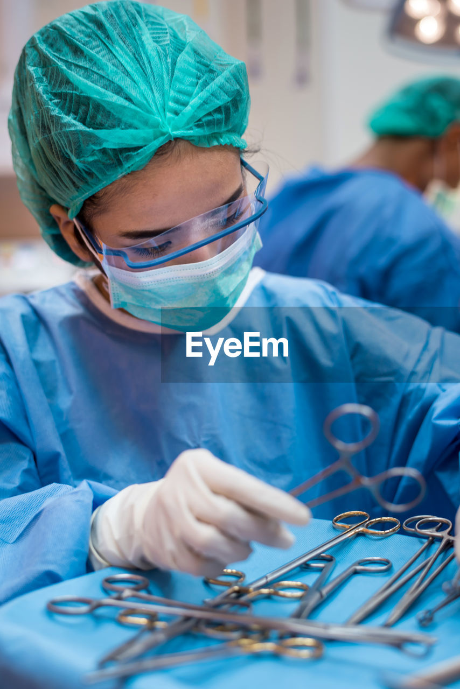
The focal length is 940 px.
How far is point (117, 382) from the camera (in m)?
0.865
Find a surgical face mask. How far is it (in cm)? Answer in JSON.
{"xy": [181, 267], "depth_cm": 78.9}
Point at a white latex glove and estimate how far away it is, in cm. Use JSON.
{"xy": [194, 517], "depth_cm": 63.3}
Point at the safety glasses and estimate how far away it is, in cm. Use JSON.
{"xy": [191, 231], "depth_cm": 77.9}
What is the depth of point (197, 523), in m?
0.628
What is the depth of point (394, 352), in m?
0.882
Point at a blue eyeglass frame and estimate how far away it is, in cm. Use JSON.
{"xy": [192, 246], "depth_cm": 75.6}
